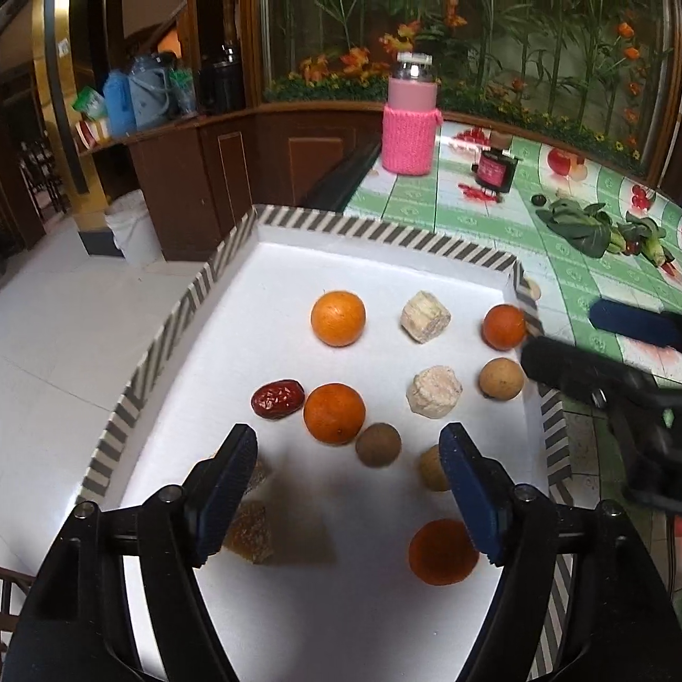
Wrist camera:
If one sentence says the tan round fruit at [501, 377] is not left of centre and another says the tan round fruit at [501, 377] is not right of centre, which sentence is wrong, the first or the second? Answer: the second
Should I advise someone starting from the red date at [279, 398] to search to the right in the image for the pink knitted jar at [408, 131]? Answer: yes
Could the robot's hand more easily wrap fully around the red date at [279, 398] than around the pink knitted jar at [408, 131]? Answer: yes
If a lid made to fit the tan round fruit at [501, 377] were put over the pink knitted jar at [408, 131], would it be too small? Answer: yes
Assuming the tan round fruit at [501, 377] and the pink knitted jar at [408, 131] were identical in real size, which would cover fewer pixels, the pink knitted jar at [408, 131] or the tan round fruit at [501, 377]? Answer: the pink knitted jar
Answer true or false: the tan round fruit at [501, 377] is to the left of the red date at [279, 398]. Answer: false
